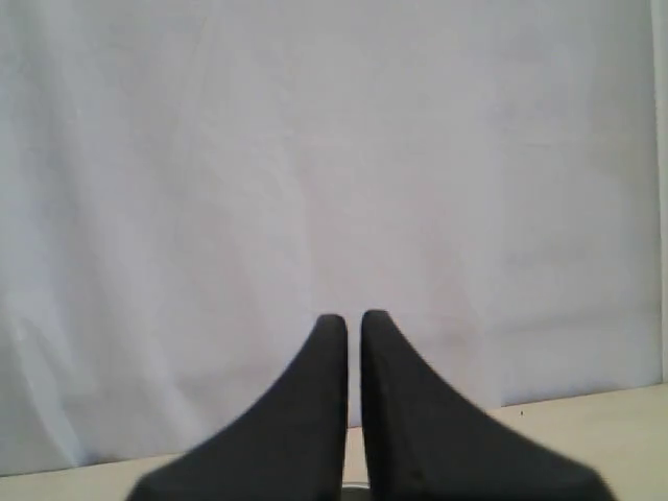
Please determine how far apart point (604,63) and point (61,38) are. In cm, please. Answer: Approximately 66.5 centimetres.
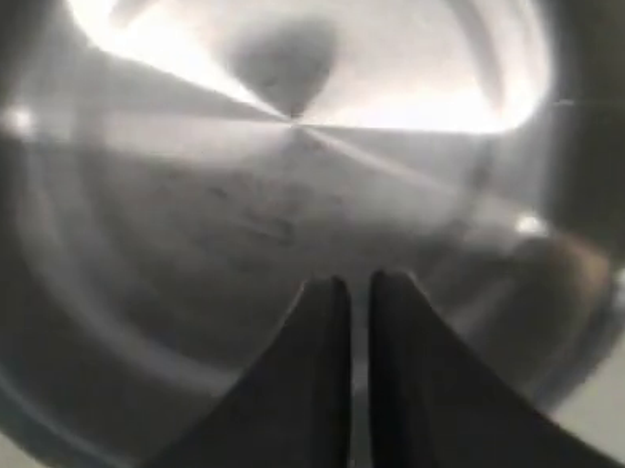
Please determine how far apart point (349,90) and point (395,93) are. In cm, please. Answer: Approximately 1.3 centimetres.
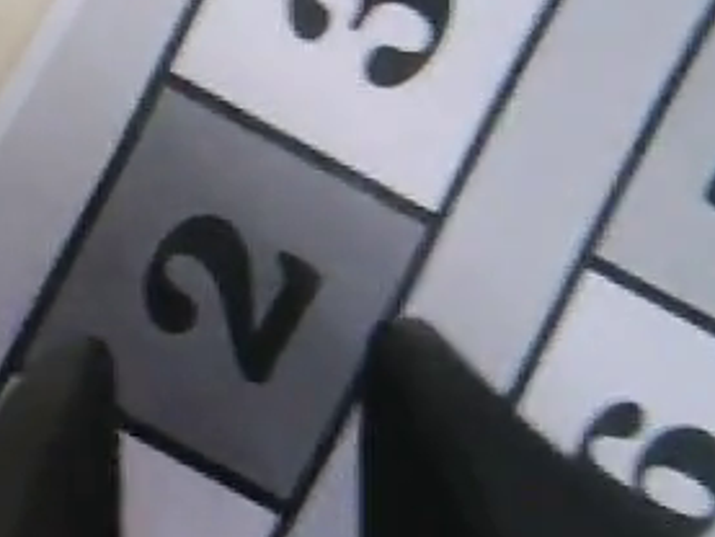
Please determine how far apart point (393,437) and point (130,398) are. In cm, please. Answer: Approximately 9.0 centimetres.
